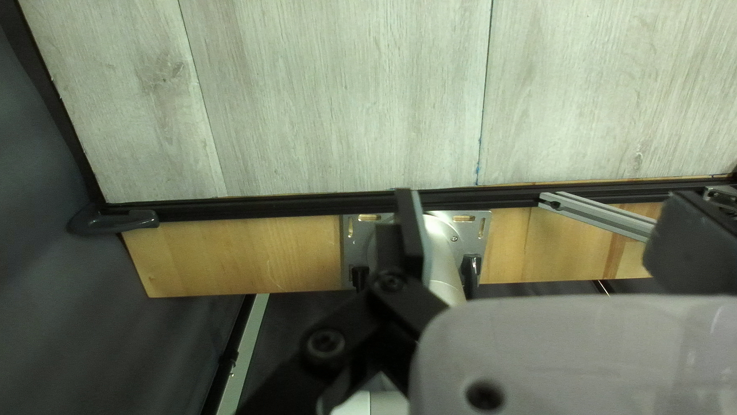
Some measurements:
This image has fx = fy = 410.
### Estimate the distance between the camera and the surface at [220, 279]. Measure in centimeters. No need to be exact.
59 centimetres

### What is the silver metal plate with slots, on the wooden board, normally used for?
Mounting equipment to a surface

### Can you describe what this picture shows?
A pale wood-grain surface with a dark edge fills the top of the view, with a light wooden board and a slotted silver metal plate below it, and black and grey robot parts in the foreground.

